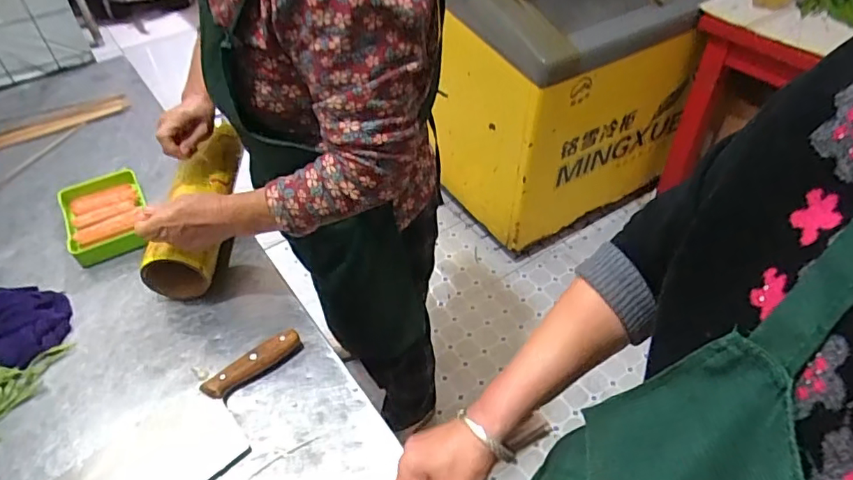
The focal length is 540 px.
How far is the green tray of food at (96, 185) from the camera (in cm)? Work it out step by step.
Opposite edges: (65, 229), (145, 202)
Actual size ~ 13.9 cm
Size in pixels = sqrt((145 - 65)**2 + (229 - 202)**2) = 84 px
Depth = focal length * actual size / size in pixels = 540 * 13.9 / 84 = 89.4 cm
